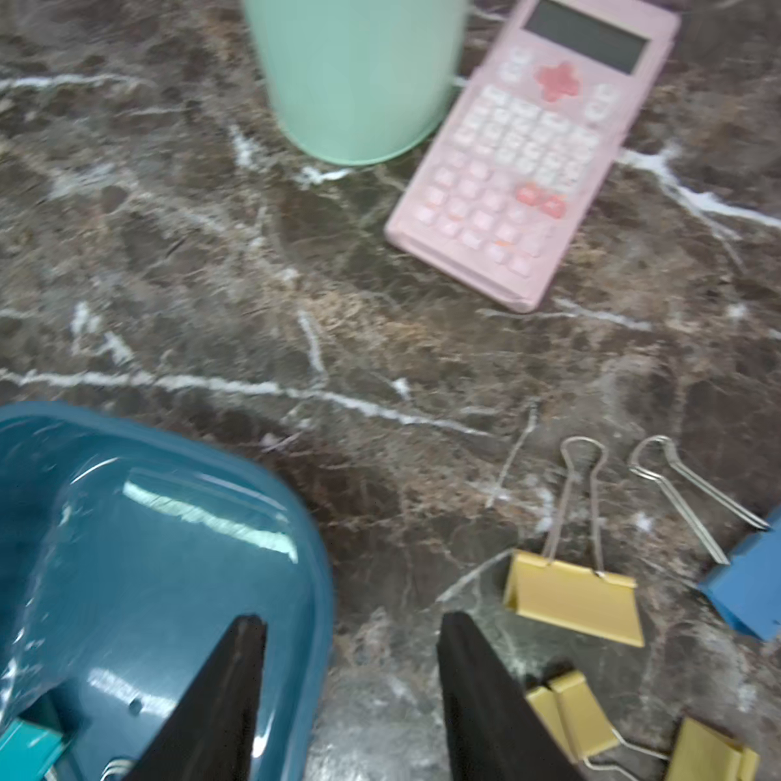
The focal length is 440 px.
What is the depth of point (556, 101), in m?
0.217
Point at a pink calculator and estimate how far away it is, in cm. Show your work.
Position in the image: (535, 155)
Endpoints: (462, 93), (608, 169)
Size in pixels = √((608 − 462)² + (169 − 93)²) = 165 px
Physical size ≈ 8.0 cm
Depth = focal length × physical size / size in pixels = 440 × 8.0 / 165 = 21.3 cm
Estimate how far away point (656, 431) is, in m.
0.207
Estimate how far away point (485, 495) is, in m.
0.210
